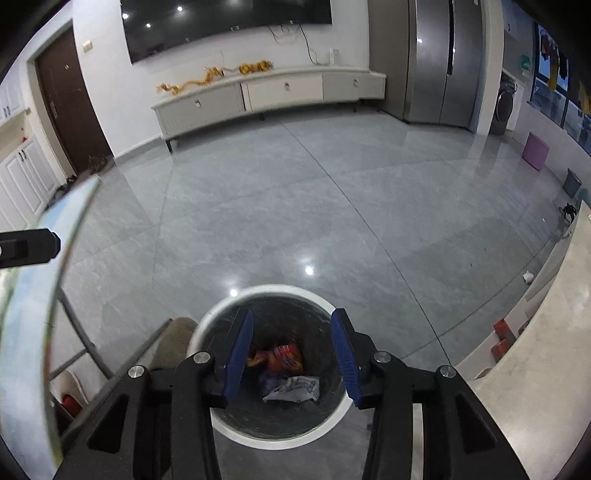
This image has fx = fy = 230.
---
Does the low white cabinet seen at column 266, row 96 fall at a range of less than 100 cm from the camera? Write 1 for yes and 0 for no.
0
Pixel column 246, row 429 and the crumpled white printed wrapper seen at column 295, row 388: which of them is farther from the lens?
The crumpled white printed wrapper seen at column 295, row 388 is further.
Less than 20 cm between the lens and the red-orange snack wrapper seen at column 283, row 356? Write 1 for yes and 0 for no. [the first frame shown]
0
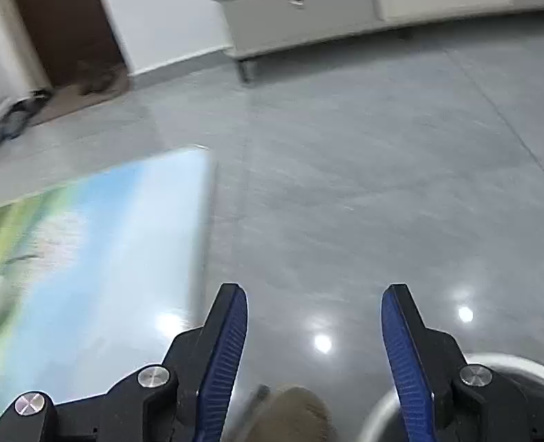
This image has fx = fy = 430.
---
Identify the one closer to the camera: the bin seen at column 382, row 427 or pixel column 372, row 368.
It looks like the bin seen at column 382, row 427 is nearer.
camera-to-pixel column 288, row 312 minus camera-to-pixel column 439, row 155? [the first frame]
Close to -75 cm.
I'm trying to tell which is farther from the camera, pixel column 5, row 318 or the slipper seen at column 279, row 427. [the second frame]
The farther one is the slipper seen at column 279, row 427.
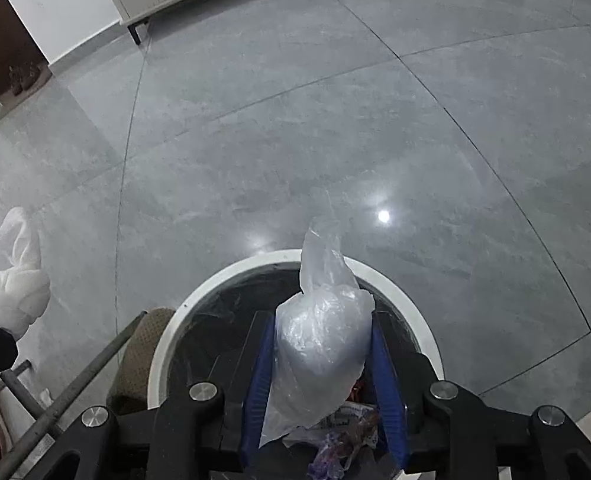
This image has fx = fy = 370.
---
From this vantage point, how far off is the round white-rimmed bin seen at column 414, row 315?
The round white-rimmed bin seen at column 414, row 315 sits about 27 cm away.
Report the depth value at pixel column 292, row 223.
68 cm or so.
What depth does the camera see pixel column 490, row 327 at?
Somewhere near 49 cm.
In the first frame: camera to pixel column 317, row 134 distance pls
The depth is 131 cm.
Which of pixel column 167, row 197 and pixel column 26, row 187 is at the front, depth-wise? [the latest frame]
It's pixel column 167, row 197.
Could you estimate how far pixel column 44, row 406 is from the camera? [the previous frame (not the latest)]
Roughly 7 cm from the viewpoint.
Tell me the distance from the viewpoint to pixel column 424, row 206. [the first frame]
The depth is 85 cm.
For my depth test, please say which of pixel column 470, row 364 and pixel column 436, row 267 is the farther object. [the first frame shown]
Pixel column 436, row 267 is deeper.
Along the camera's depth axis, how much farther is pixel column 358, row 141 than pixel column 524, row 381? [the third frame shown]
About 31 cm.
